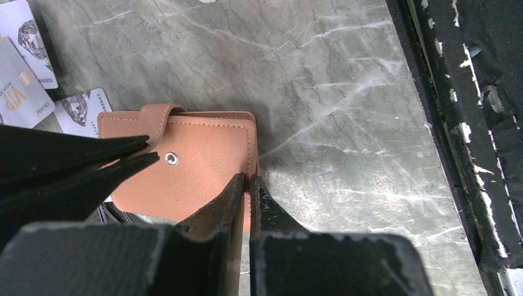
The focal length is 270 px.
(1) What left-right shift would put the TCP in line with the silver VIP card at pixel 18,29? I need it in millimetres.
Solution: Left: 152 millimeters
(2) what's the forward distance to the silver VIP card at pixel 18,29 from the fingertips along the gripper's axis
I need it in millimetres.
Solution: 87 millimeters
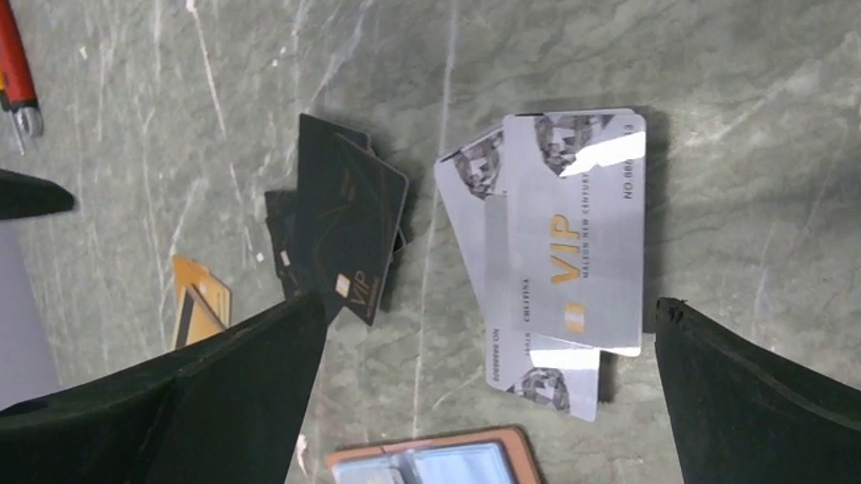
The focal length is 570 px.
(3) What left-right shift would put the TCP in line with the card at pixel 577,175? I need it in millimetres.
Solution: Right: 30 millimeters
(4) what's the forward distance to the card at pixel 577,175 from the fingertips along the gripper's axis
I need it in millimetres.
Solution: 66 millimeters
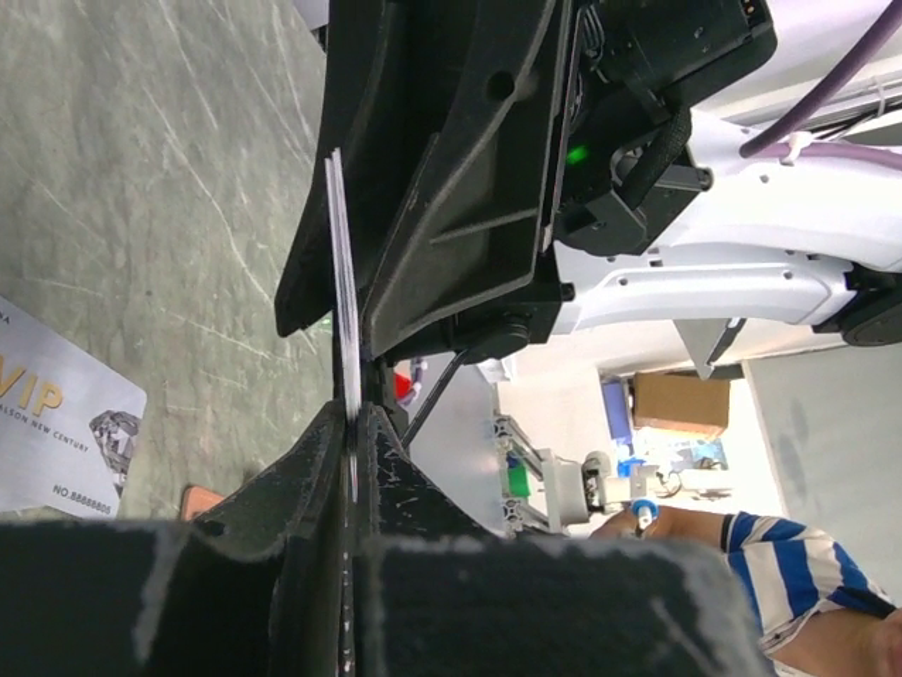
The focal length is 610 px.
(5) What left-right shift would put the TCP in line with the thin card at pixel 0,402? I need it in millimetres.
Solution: Left: 109 millimeters
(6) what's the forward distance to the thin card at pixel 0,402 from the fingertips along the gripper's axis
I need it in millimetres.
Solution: 20 millimeters
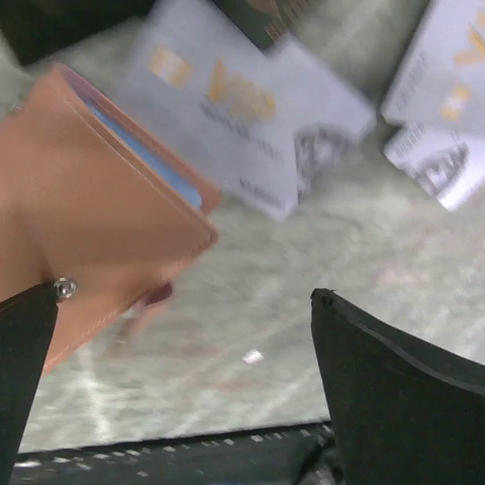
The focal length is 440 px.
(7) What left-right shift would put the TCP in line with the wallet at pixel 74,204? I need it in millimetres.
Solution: Left: 31 millimeters
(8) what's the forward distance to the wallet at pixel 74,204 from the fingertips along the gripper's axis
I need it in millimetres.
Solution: 12 millimeters
